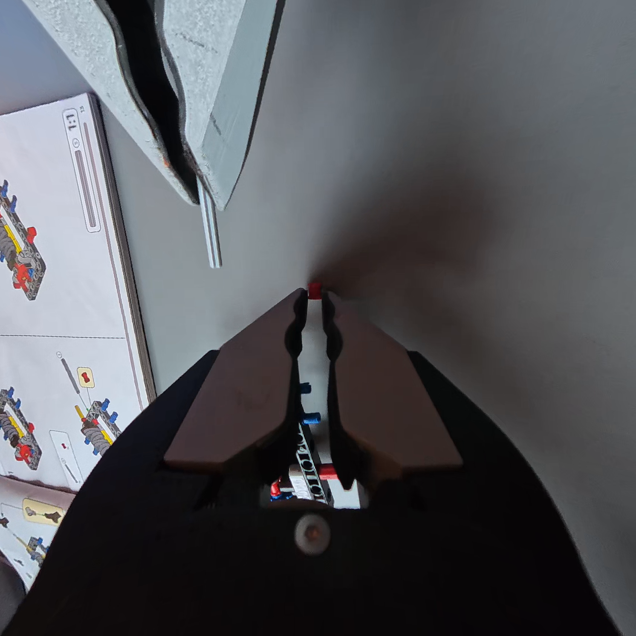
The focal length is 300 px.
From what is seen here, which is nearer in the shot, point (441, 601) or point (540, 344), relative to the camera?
point (441, 601)

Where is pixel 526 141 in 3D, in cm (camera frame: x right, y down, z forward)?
(8.1, -6.9, 12.0)

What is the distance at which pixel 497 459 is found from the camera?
0.07 metres

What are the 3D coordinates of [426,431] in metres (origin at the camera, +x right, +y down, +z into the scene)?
(0.025, 0.027, 0.071)

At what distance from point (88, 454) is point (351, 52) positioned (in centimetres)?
29.7

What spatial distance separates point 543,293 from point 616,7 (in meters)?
0.10

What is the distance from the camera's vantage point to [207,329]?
17.7 centimetres

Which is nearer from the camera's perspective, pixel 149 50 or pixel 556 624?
pixel 556 624

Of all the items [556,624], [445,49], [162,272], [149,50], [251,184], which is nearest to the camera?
[556,624]

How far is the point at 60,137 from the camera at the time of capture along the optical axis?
0.17m

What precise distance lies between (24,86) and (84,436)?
224 mm

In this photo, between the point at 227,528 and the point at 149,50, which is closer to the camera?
the point at 227,528

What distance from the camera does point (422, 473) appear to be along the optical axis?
0.206ft

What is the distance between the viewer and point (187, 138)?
7.6 cm

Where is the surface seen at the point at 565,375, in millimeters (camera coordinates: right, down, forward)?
(108, 26, 134)

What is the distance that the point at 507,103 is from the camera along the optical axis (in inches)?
4.70

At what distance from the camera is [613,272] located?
12.2 centimetres

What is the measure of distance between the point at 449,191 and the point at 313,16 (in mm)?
93

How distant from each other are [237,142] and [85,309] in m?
0.17

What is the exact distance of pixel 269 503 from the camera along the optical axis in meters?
0.16

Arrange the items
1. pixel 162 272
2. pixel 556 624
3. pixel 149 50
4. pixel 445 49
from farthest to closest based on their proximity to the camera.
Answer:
pixel 162 272
pixel 445 49
pixel 149 50
pixel 556 624

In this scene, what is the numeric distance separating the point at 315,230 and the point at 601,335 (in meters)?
0.13

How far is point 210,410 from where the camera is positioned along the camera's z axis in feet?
0.25
